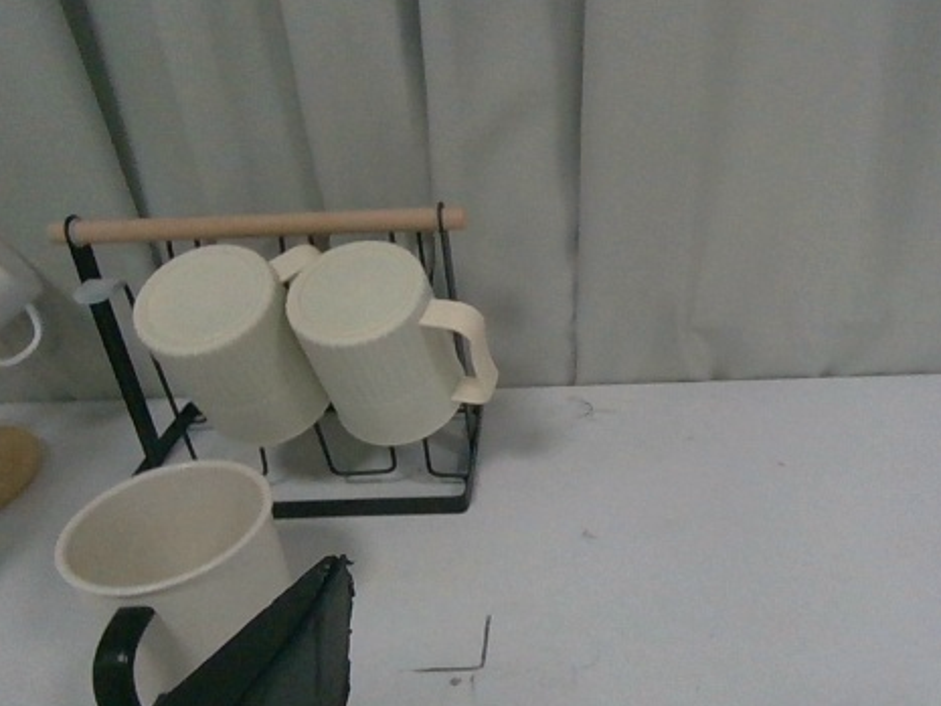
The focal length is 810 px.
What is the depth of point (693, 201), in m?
0.532
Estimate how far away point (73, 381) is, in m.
0.620
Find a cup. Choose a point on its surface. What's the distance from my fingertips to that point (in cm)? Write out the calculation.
Where the fingertips would meet: at (644, 561), depth ≈ 10.0 cm
Cup: at (371, 328), depth ≈ 40.8 cm
Forward = object depth − fingertip depth = 40.8 − 10.0 = 30.8 cm
Right of the fingertips ≈ -11.4 cm
Down from the fingertips ≈ -4.9 cm
Distance = √(forward² + right² + down²) = √(30.8² + (-11.4)² + (-4.9)²) = 33.2 cm
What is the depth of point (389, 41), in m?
0.465
